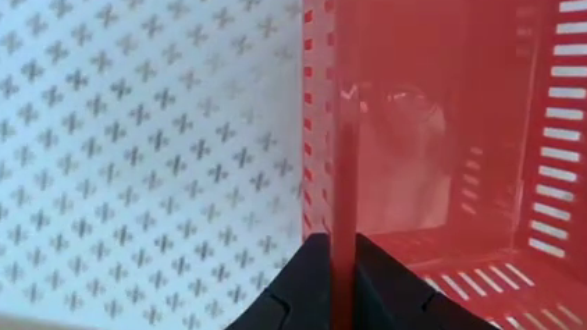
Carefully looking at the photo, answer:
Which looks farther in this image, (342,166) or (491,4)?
(491,4)

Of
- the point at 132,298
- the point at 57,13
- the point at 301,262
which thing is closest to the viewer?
the point at 301,262

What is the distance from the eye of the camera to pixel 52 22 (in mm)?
162

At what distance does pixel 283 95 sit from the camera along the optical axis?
0.549ft

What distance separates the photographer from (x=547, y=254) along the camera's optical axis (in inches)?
6.80

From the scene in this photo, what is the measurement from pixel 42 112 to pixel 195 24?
0.07 meters

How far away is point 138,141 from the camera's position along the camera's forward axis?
0.17m

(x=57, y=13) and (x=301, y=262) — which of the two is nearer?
(x=301, y=262)

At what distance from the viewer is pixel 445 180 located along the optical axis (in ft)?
0.59

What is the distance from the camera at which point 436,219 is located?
181mm

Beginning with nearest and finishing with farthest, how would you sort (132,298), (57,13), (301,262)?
(301,262) < (57,13) < (132,298)

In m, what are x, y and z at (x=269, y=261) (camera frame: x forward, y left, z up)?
(0.179, 0.010, -0.038)

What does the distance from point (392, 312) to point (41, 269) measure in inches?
6.34

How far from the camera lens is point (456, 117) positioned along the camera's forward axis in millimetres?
175

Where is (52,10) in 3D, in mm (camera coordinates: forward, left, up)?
(161, 84, 54)

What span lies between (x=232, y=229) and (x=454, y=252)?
0.09 metres

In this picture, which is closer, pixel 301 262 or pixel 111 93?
pixel 301 262

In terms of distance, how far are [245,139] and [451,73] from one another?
81mm

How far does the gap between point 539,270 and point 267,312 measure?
14.5cm

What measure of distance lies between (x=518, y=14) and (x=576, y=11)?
0.02m

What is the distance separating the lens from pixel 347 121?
0.09 m

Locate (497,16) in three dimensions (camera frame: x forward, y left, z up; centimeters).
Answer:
(16.9, -7.6, 5.5)

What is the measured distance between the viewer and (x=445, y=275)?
172 millimetres
